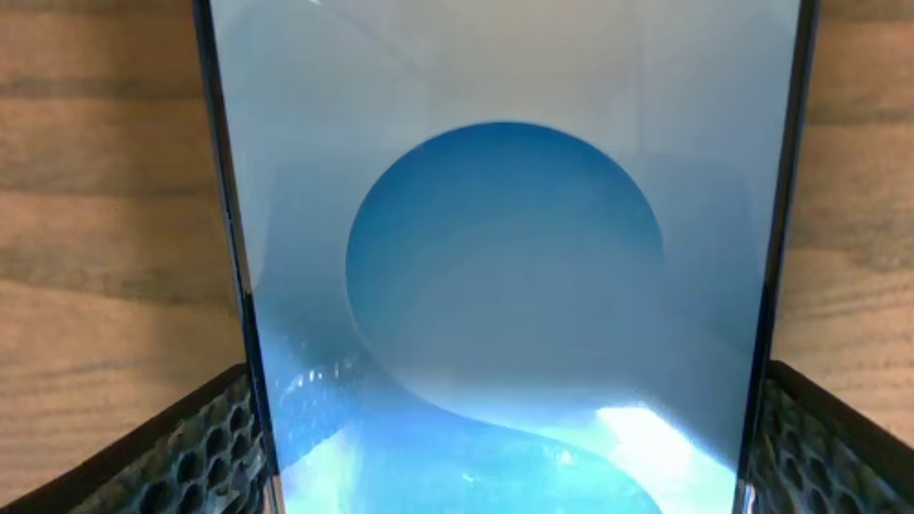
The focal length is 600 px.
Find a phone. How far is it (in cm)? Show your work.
Location: (505, 55)
Endpoints: (223, 201), (786, 201)
Size in the image = 786 − 223 = 563 px
Physical size ≈ 7.7 cm
Distance from the camera = focal length × physical size ÷ size in the image = 600 × 7.7 ÷ 563 = 8.2 cm
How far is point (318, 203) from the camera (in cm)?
8.1
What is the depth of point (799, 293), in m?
0.09
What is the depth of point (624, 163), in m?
0.08
